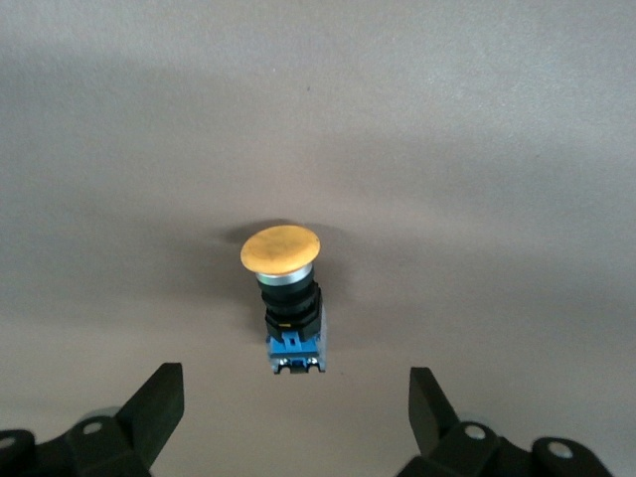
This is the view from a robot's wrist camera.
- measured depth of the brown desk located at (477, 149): 20 cm
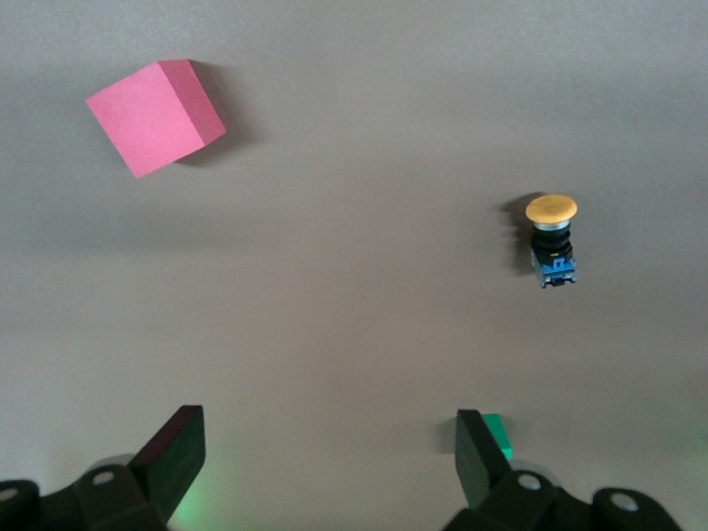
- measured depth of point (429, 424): 51 cm
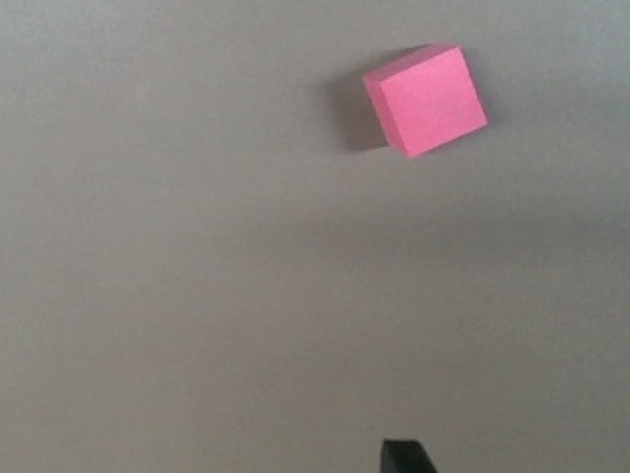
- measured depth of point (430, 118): 55 cm
